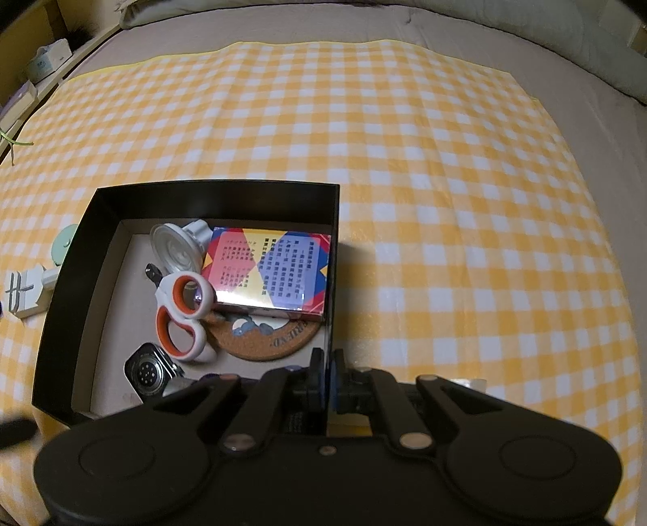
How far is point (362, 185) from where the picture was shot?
0.267 meters

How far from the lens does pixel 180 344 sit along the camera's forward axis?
8.03 inches

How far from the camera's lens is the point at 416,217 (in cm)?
25.3

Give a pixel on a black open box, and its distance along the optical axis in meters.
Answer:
(210, 194), 0.195 meters

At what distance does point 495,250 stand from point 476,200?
5.6 centimetres

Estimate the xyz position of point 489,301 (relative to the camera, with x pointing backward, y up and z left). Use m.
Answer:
(-0.224, -0.016, -0.131)

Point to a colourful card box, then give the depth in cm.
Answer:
(267, 271), 20.0 cm

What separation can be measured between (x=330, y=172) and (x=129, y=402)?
0.267 m

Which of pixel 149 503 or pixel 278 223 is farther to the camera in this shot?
pixel 278 223

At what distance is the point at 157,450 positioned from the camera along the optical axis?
0.046m

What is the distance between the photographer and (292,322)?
207 mm

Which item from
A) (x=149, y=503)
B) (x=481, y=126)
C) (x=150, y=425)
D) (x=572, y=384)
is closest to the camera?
(x=149, y=503)

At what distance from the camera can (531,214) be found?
0.863ft

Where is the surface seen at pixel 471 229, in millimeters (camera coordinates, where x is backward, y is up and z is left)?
(-251, 48, -129)

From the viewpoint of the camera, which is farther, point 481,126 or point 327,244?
point 481,126

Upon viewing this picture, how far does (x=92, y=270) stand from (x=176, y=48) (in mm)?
527

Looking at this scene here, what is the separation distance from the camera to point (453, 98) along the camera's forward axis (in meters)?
0.333

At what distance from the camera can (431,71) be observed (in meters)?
0.357

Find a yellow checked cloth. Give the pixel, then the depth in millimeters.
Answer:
(404, 162), 280 millimeters

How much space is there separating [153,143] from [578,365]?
52.6 cm

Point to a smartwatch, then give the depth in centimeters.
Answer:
(150, 374), 18.2 centimeters

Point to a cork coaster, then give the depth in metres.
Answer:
[267, 338], 0.202 metres
